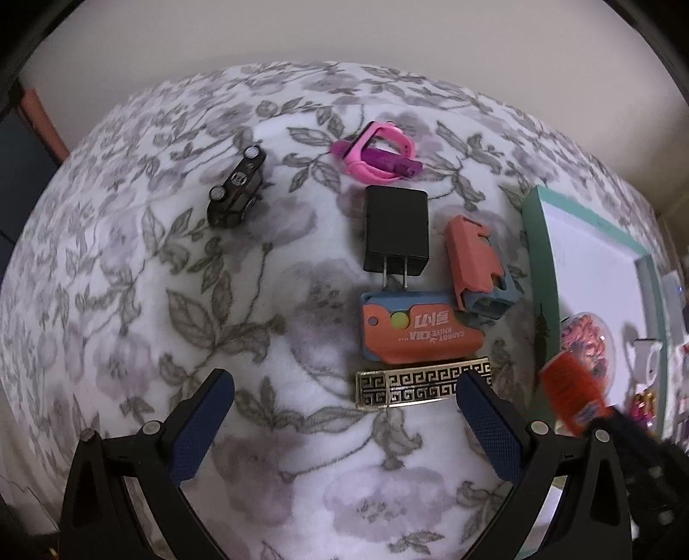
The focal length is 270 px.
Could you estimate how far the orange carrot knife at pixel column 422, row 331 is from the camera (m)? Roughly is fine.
0.14 m
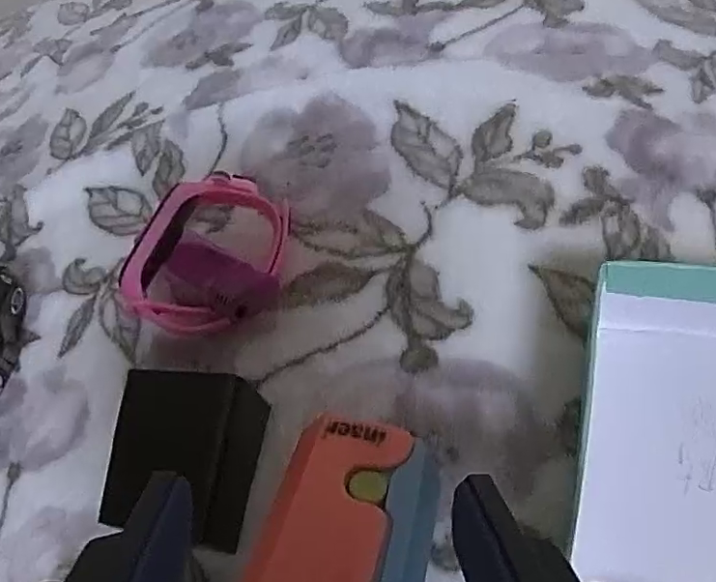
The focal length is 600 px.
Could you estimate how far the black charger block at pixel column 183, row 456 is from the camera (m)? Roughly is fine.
0.16 m
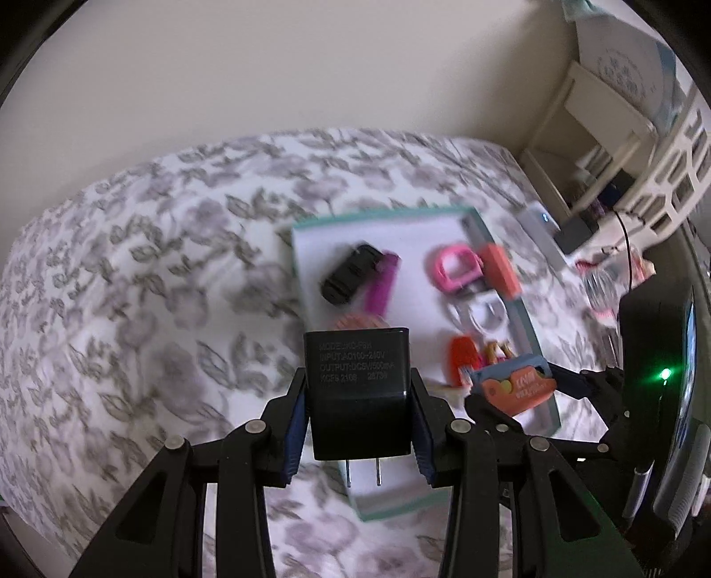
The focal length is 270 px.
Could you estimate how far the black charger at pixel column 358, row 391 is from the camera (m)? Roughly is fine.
0.10 m
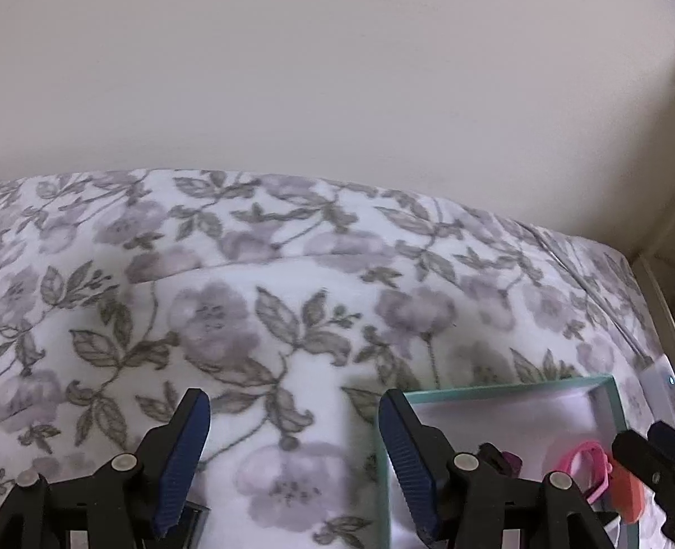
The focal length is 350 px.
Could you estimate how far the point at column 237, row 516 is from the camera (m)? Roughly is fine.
0.16 m
